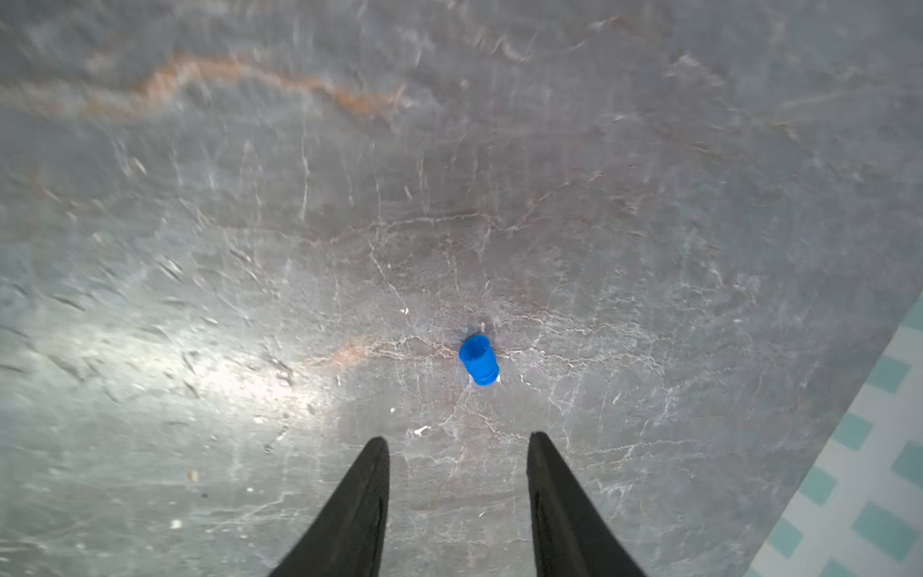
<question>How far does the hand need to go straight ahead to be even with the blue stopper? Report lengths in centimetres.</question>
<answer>The blue stopper is 6.1 centimeters ahead.</answer>
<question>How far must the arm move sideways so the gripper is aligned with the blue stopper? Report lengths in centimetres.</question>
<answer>About 0.9 centimeters to the right, I think.</answer>
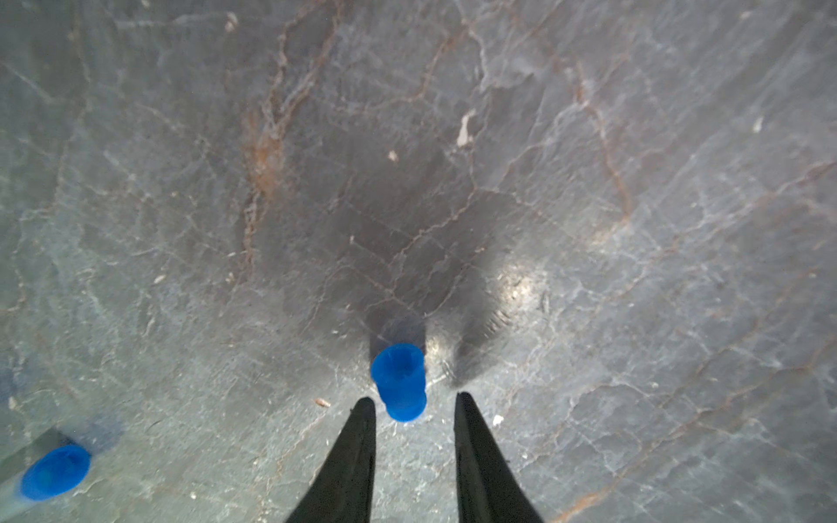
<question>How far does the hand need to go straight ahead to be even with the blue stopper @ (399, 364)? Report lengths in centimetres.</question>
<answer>The blue stopper @ (399, 364) is 0.8 centimeters ahead.</answer>
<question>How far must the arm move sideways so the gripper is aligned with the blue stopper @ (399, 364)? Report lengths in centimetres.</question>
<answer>About 0.5 centimeters to the left, I think.</answer>
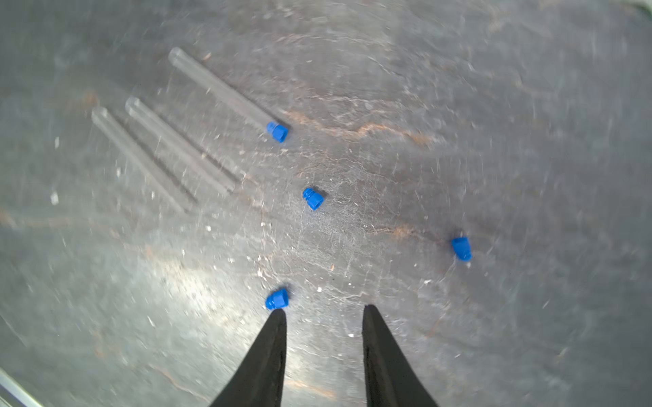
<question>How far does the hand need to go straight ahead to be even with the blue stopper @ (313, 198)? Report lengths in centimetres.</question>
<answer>The blue stopper @ (313, 198) is 15.1 centimeters ahead.</answer>
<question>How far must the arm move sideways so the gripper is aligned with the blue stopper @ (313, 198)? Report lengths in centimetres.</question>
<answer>About 0.9 centimeters to the left, I think.</answer>
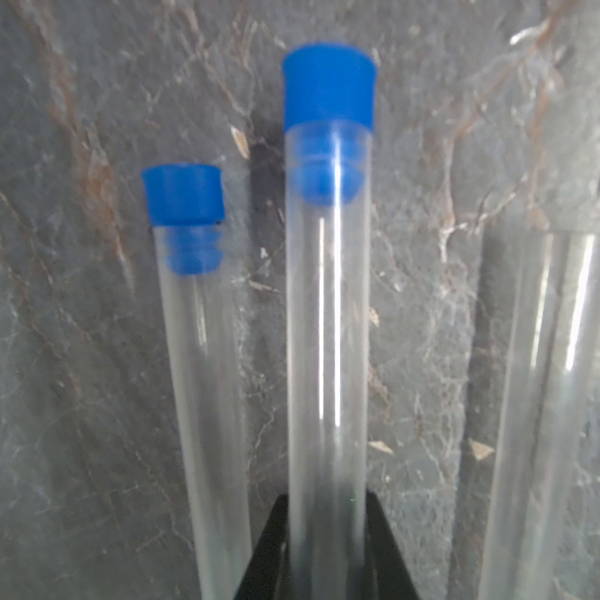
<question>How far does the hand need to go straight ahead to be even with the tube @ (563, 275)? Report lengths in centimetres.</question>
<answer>The tube @ (563, 275) is 1.0 centimeters ahead.</answer>
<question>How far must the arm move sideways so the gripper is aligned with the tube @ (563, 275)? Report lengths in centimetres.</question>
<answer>About 5.1 centimeters to the right, I think.</answer>
